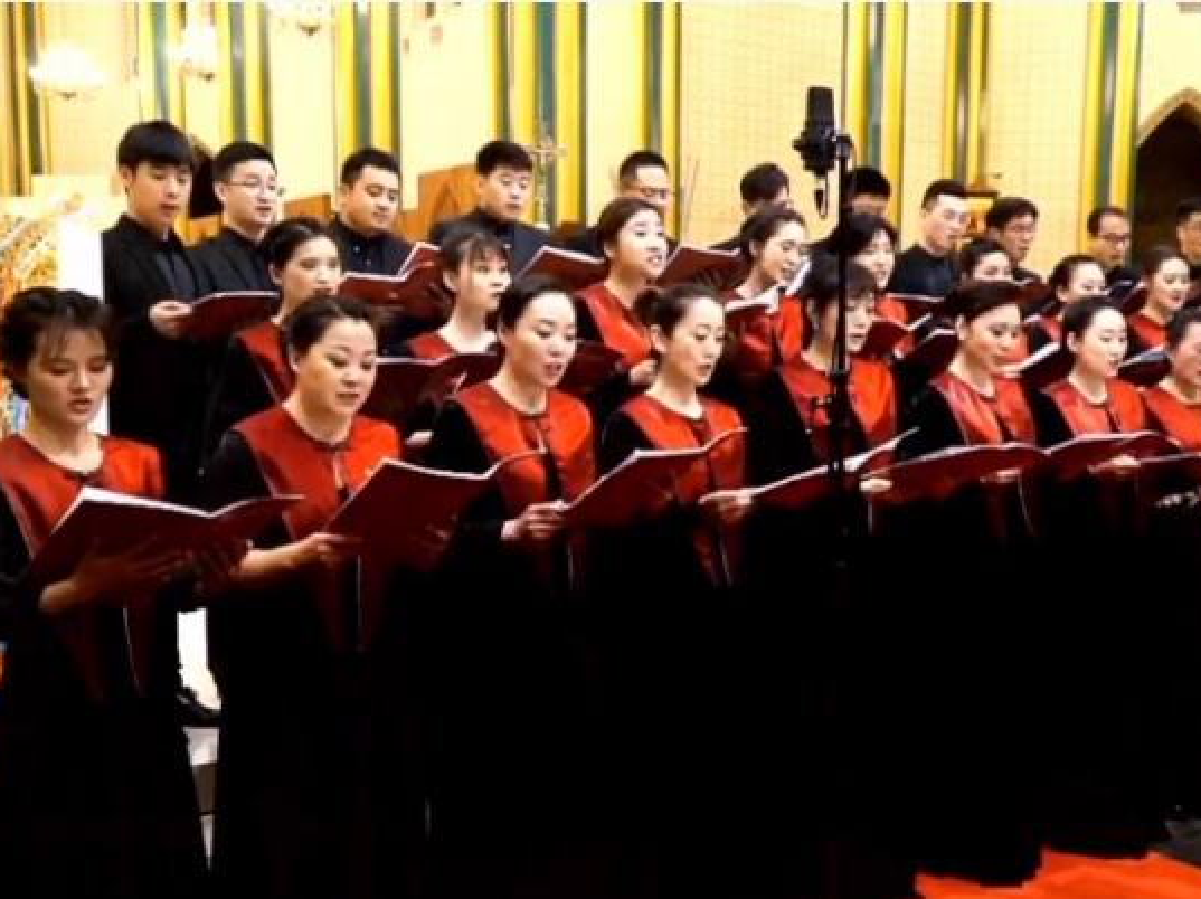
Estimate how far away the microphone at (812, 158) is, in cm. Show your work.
Edge pixels: (829, 86), (822, 216)
True span across the line of sight ≈ 23.9 cm
Apparent span = √((829 - 822)² + (216 - 86)²) = 130 px
Focal length ≈ 1470 px
Depth = focal length · true span / apparent span = 1470 · 23.9 / 130 = 270.3 cm
